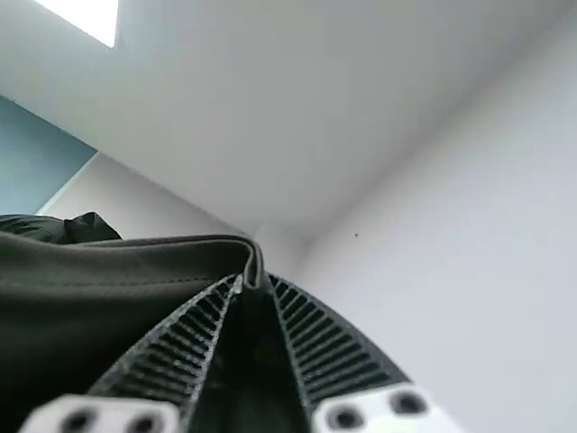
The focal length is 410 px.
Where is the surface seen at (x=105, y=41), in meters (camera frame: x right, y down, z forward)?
(-0.489, -0.464, 1.131)

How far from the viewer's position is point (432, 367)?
579mm

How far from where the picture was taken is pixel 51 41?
121.6cm

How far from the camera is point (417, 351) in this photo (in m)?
0.63

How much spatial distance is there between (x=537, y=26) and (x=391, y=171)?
477 mm

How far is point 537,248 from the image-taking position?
530mm

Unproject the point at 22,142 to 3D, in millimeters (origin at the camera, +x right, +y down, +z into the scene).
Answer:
(-926, -241, 1463)

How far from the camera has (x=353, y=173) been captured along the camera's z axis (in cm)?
119.9

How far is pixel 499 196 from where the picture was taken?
0.66 meters

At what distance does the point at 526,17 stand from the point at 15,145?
5.125 feet

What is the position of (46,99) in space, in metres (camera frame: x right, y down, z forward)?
(-0.820, -0.385, 1.424)

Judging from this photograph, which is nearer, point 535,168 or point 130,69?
point 535,168

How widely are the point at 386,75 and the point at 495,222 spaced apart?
46.6cm

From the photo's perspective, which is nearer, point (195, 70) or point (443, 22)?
point (443, 22)

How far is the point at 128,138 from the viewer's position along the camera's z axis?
1.43m

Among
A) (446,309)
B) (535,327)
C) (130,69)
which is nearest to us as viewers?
(535,327)

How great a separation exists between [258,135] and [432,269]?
0.69 metres

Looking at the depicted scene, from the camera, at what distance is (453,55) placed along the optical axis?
0.87 meters

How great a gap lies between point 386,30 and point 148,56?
0.65 m

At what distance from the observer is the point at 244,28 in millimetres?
981

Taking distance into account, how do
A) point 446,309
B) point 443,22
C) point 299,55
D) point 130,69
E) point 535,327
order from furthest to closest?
point 130,69 > point 299,55 > point 443,22 > point 446,309 > point 535,327

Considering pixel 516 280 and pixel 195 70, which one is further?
pixel 195 70

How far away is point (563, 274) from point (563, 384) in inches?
5.26
